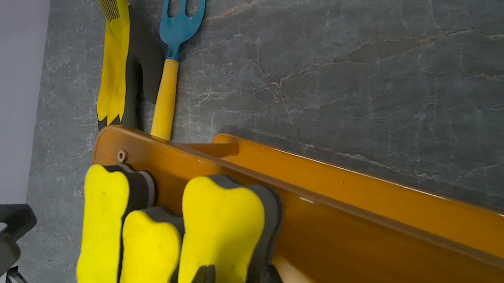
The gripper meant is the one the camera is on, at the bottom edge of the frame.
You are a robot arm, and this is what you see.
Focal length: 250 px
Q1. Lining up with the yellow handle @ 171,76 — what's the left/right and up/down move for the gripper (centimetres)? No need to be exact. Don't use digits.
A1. left by eight centimetres, up by one centimetre

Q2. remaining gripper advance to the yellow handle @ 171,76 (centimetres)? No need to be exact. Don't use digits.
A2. twenty-five centimetres

